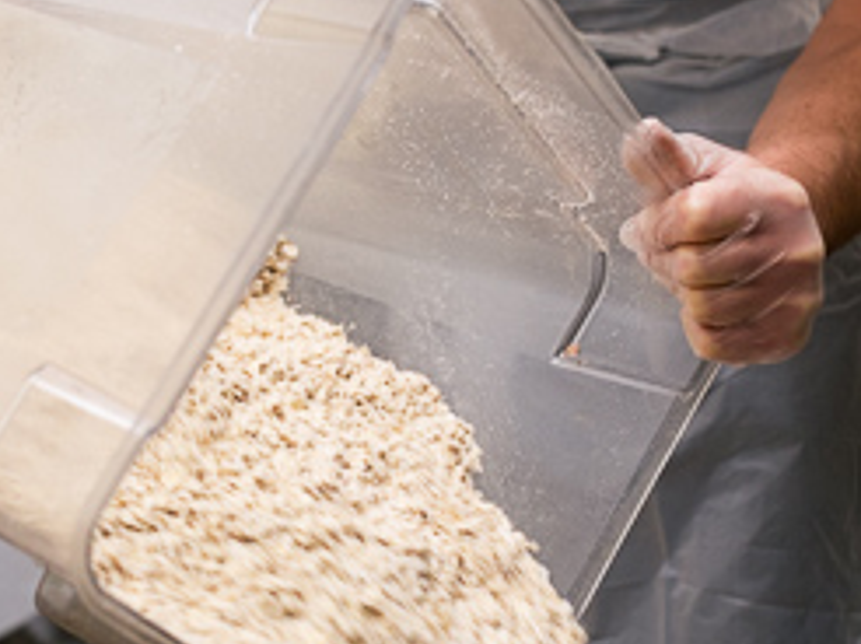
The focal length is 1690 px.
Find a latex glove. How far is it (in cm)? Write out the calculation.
Position in the image: (726, 246)
Endpoints: (645, 120), (796, 351)
Span in pixels = sqrt((796 - 645)**2 + (351 - 120)**2) = 276 px
Real span ~ 11.0 cm
Distance = focal length * real span / span in pixels = 1690 * 11.0 / 276 = 67.4 cm
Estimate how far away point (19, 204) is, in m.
0.619
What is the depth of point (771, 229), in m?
0.673
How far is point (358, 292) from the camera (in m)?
0.800
